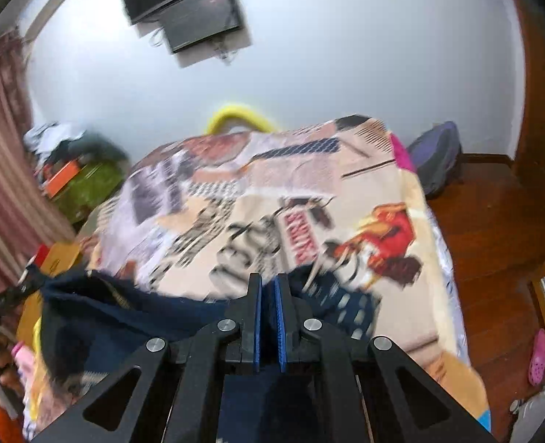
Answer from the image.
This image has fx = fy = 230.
Give me the range from the camera to the bed at x=410, y=319. No need to be exact. Write numbers in words.
Answer:
Twenty-one centimetres.
Estimate the distance between the camera and the printed blanket at x=271, y=187. No need to be exact. Write numbers in words.
Answer:
Forty-six centimetres.
Give me the direct distance from the bed at x=410, y=319 to the printed blanket at x=271, y=187. No need to be exact. Write numbers in words.
Answer:
Thirty-five centimetres.
Is the gap between the camera and point x=260, y=81 smaller than 200 centimetres?
Answer:
Yes.
Report the depth value at point x=382, y=117. No need to be exact. Write numbers in words.
Answer:
One hundred ten centimetres.
What's the depth of point x=341, y=192 in this frame? No need to be exact. Write numbers in words.
Answer:
Forty-two centimetres.
